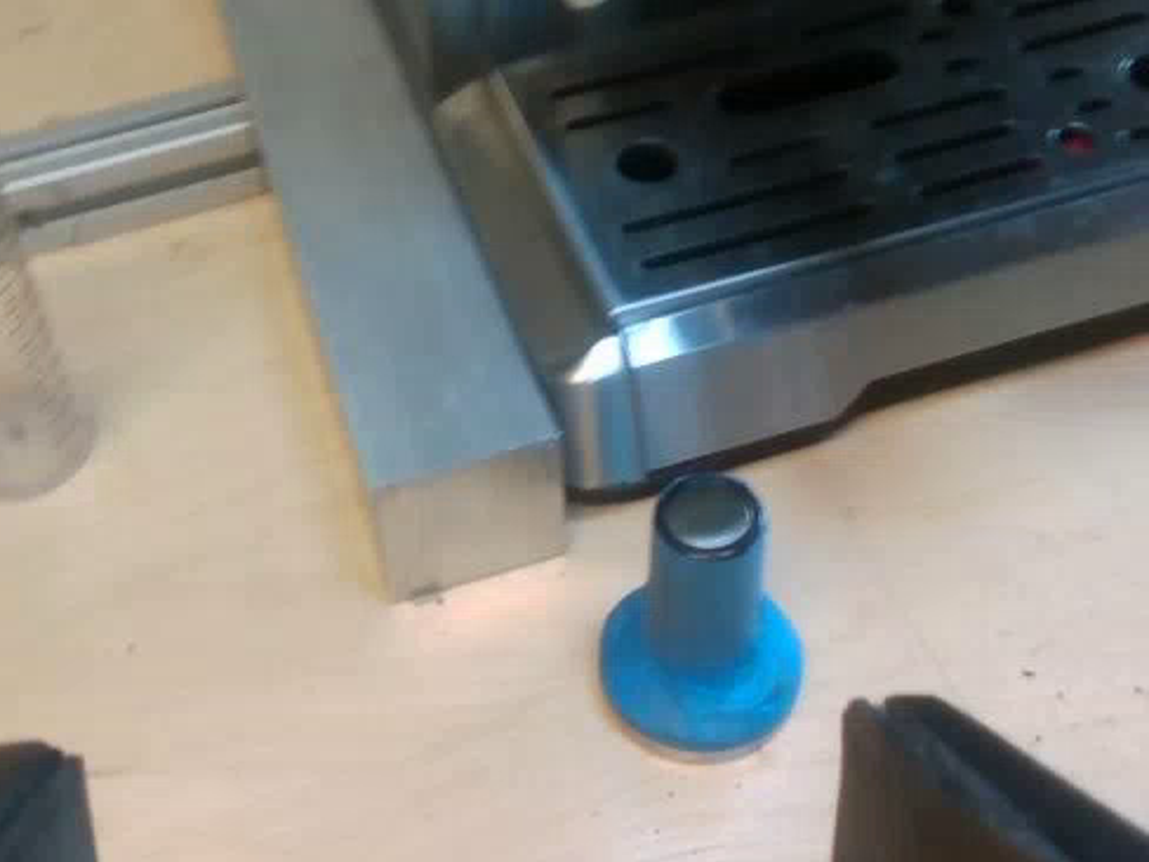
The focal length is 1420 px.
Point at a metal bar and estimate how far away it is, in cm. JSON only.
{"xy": [396, 304], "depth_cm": 39.0}
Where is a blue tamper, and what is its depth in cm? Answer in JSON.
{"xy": [702, 622], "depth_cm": 32.6}
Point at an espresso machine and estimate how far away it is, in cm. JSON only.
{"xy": [867, 163], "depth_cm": 39.3}
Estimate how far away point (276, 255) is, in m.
0.48
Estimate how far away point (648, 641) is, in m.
0.35
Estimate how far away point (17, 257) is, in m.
0.39
